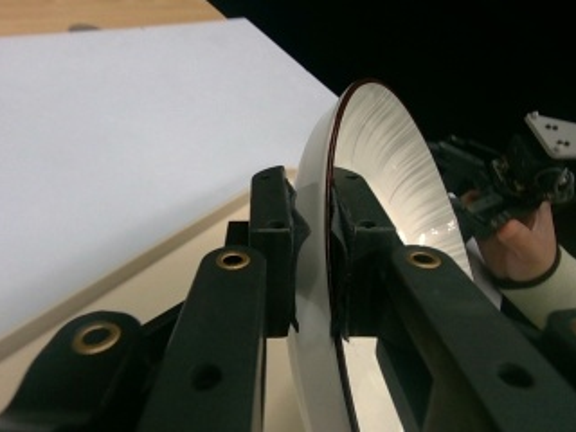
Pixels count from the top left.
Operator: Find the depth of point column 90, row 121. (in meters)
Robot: 0.308 m
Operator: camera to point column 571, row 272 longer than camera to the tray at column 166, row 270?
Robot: yes
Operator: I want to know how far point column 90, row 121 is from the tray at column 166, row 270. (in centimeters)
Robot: 14.7 cm
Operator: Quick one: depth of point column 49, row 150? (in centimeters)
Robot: 27.2 cm
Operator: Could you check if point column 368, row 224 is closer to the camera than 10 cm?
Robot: yes
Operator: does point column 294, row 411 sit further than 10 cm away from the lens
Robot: yes
